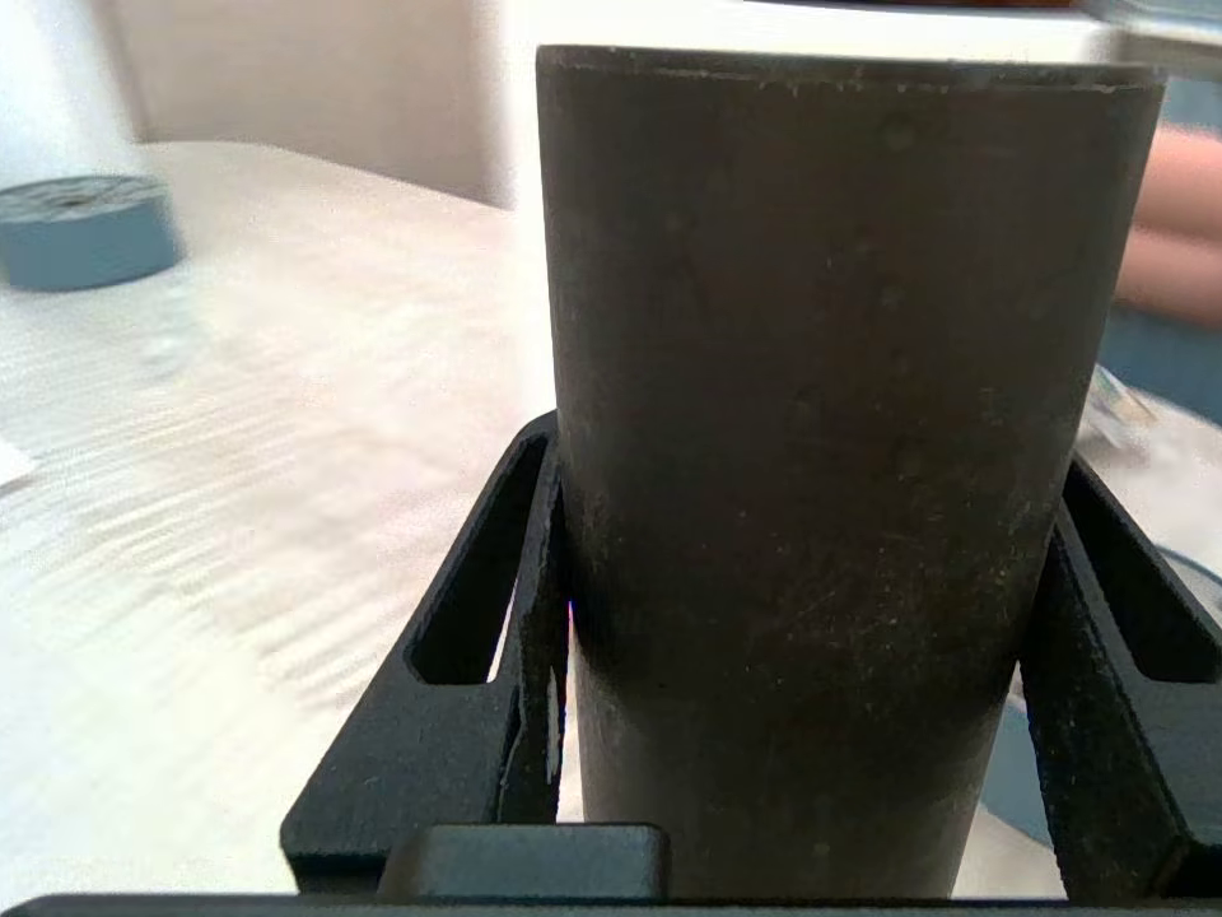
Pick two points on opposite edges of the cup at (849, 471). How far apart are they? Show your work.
Physical size ≈ 4.9 cm
Edges: (561, 471), (1064, 471)
Apparent size = 1064 - 561 = 503 px
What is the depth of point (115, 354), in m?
0.592
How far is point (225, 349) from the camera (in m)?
0.601
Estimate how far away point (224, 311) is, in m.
0.649
